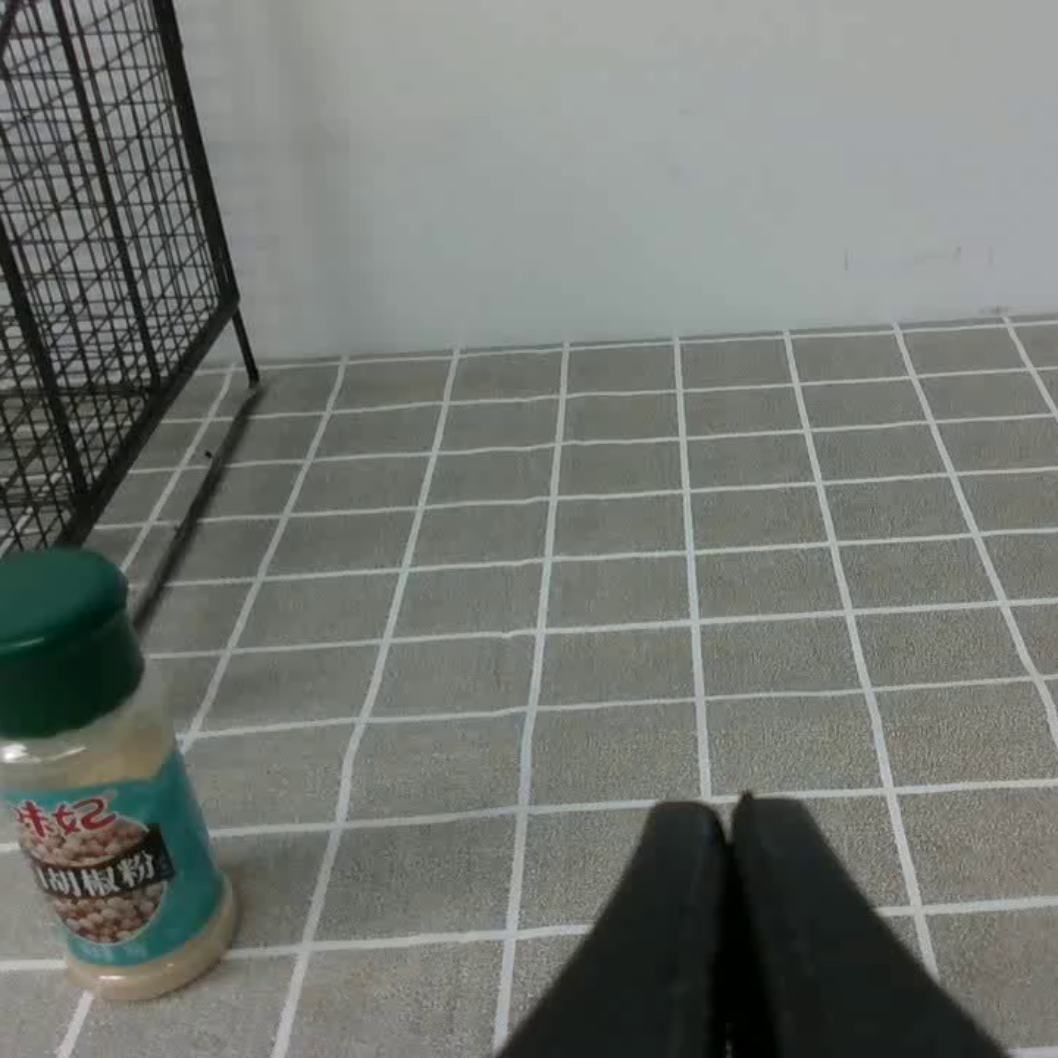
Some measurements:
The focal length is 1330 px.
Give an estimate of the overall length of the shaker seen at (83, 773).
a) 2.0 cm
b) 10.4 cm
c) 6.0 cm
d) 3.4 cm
b) 10.4 cm
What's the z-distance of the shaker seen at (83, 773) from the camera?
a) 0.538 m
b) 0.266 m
b) 0.266 m
